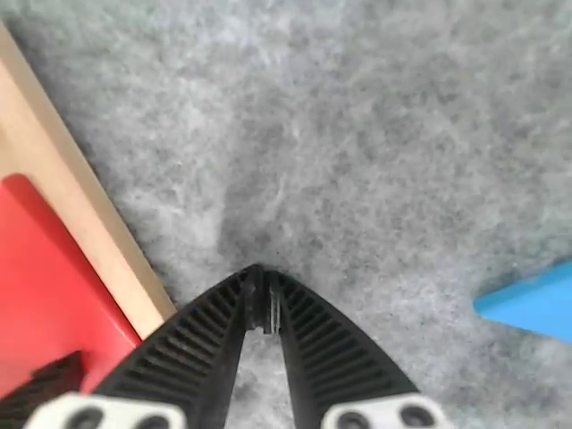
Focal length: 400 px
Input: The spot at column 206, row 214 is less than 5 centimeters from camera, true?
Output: no
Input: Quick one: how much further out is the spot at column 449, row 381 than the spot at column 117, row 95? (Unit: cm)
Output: 2.5 centimeters
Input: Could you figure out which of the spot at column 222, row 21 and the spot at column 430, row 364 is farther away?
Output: the spot at column 430, row 364
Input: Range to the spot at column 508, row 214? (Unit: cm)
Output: 10.6 centimeters
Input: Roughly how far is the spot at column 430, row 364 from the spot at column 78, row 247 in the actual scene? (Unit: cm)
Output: 10.9 centimeters
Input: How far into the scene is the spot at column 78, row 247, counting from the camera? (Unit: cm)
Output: 11.1 centimeters
